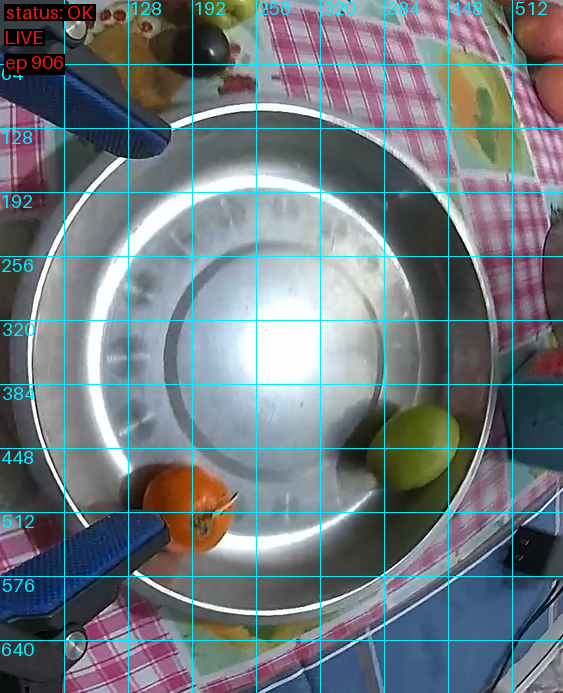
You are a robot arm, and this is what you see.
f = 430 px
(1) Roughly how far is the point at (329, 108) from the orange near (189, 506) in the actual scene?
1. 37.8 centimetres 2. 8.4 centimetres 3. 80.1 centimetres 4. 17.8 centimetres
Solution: 4
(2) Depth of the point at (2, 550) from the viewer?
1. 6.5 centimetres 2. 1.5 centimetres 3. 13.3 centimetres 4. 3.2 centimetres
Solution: 3
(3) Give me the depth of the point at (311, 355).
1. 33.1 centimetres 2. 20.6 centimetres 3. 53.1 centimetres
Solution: 2
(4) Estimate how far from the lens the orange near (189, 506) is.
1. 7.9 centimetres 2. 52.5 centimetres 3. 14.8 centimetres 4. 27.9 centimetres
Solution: 3
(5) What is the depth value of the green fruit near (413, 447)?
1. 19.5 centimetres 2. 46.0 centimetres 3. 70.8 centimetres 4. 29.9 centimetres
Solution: 1
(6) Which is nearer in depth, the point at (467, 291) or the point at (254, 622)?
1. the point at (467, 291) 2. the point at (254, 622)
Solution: 2
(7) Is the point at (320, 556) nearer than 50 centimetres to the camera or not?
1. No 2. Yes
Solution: 2
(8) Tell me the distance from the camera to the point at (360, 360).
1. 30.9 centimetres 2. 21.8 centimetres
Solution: 2
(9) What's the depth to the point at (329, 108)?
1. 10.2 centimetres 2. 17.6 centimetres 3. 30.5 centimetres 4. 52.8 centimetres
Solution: 2
